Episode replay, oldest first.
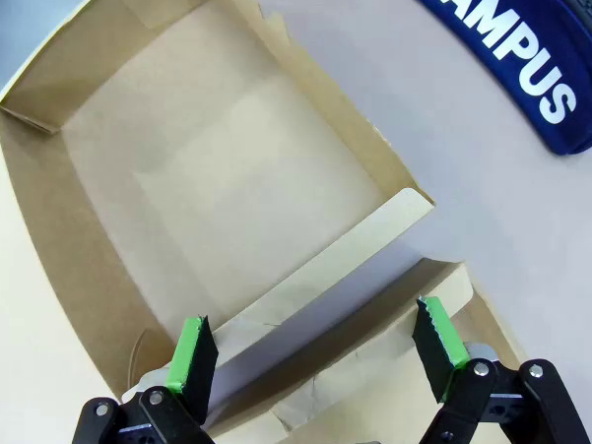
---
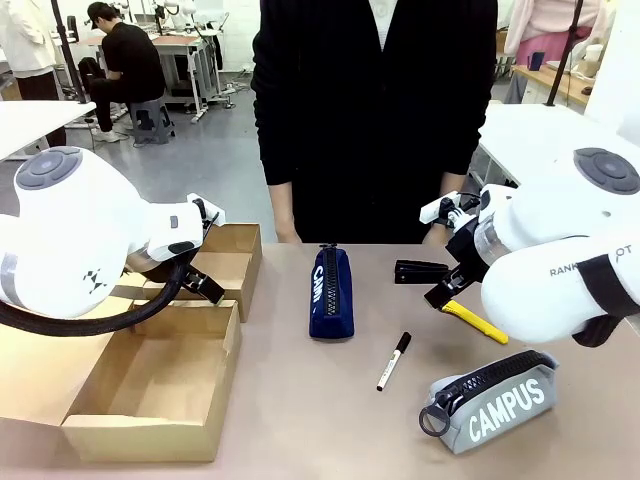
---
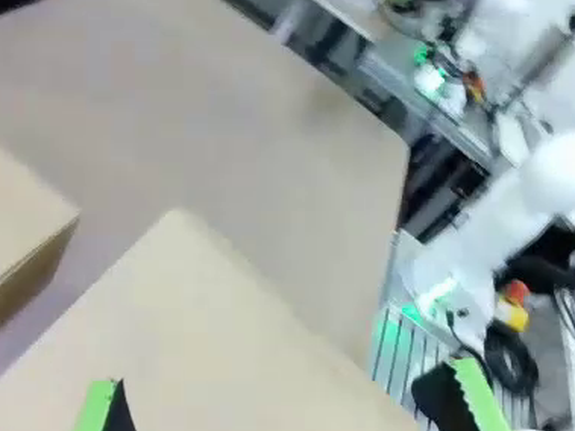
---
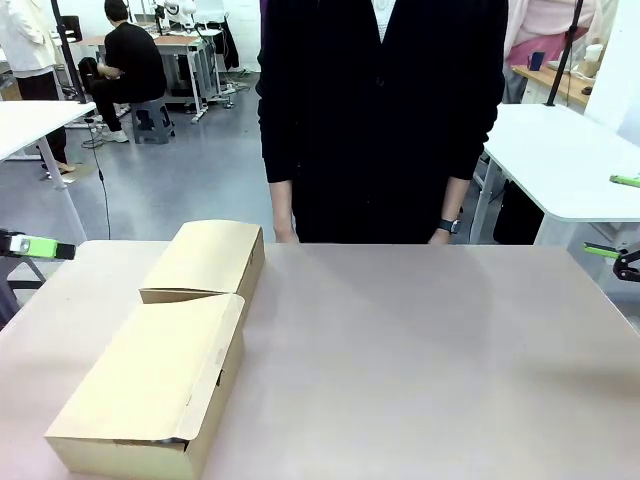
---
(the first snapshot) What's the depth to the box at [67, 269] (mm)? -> 191
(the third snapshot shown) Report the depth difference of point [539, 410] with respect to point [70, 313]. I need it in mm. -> 669
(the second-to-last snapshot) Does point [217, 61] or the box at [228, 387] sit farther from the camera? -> point [217, 61]
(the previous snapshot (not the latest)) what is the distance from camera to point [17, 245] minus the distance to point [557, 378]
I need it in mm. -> -694
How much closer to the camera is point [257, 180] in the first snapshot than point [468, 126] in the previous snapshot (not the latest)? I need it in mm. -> 1681
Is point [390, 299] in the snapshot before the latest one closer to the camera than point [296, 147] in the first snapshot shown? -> No.
